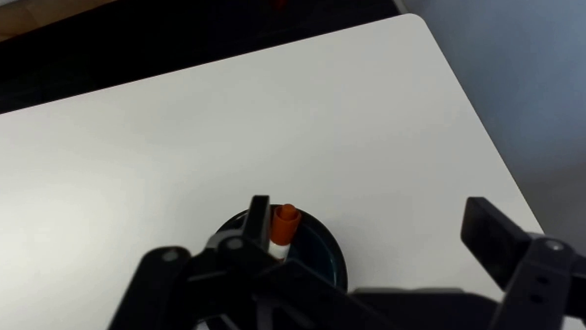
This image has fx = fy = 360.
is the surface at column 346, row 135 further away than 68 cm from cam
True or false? False
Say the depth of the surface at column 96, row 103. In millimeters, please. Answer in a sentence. The surface at column 96, row 103 sits 352 mm from the camera.
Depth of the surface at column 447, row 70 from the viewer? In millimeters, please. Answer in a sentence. In camera coordinates, the surface at column 447, row 70 has a depth of 445 mm.
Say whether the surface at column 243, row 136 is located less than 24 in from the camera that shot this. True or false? True
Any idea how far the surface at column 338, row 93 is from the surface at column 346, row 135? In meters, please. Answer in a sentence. distance from the surface at column 338, row 93 to the surface at column 346, row 135 is roughly 0.051 m
